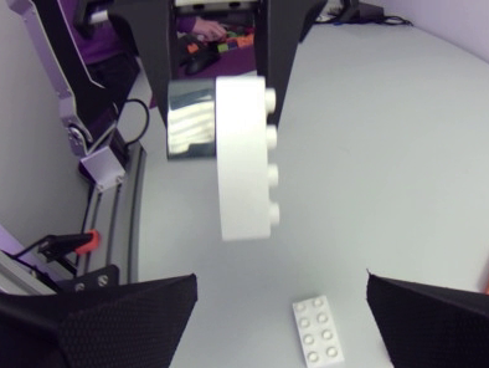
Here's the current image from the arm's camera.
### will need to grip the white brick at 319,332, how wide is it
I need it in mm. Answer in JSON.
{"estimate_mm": 34}

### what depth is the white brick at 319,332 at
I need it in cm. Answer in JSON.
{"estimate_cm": 23.6}

